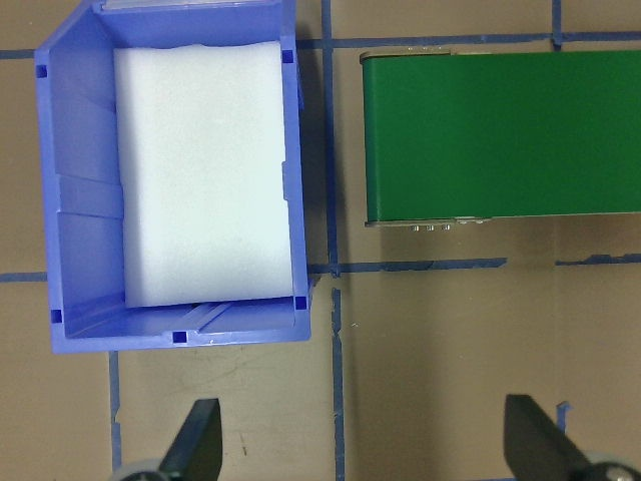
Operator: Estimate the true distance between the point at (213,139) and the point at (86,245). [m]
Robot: Approx. 0.151 meters.
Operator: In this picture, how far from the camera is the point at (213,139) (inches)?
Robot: Approx. 17.9 inches.
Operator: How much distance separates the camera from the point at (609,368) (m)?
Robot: Approx. 0.490 meters.
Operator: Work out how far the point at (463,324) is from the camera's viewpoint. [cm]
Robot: Approx. 49.1 centimeters.
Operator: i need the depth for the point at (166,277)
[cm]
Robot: Approx. 45.3 centimeters.
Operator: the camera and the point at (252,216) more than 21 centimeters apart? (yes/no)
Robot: Yes.
